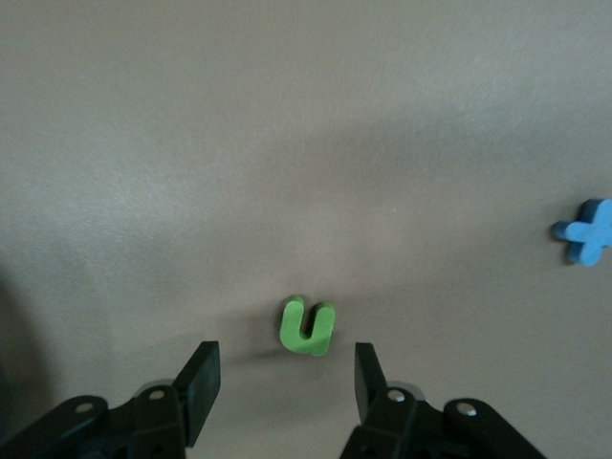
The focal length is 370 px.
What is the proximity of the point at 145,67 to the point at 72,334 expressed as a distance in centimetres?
12.7

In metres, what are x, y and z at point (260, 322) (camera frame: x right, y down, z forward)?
(-0.023, 0.042, 0.173)

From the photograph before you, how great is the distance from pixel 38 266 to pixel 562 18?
0.832 feet

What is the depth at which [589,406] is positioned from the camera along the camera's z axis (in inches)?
7.09

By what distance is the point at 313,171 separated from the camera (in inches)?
6.42

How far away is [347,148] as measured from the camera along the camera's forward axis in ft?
0.530

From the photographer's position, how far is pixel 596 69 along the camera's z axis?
0.516 ft

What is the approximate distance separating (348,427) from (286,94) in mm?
160

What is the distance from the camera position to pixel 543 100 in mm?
159

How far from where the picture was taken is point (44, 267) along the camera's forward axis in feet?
0.554

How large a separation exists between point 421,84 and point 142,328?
167 mm

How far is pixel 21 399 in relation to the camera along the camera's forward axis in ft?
0.581

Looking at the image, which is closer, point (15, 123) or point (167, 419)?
point (167, 419)

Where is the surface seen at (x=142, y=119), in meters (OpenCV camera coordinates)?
(-0.072, -0.050, 0.159)

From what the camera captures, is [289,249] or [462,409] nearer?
[462,409]

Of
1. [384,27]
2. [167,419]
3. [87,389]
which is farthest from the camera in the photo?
[87,389]

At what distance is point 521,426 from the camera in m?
0.181

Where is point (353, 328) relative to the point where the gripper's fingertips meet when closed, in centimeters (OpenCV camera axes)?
(3.1, -1.8, 0.9)

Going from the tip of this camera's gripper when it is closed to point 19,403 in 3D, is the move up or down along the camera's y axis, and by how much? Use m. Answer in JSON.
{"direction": "down", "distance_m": 0.019}

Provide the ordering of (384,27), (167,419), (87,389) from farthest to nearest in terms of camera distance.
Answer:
(87,389) > (384,27) > (167,419)

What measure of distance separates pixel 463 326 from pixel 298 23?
154 millimetres

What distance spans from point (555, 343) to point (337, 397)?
0.352 feet

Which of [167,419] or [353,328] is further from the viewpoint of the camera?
[353,328]

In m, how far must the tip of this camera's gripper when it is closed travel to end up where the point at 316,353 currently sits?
0.016

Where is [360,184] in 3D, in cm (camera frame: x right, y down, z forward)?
(2.3, -2.2, 16.4)

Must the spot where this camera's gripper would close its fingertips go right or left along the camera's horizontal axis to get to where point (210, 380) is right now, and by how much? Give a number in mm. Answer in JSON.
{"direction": "left", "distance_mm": 29}

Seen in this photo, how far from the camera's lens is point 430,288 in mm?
171
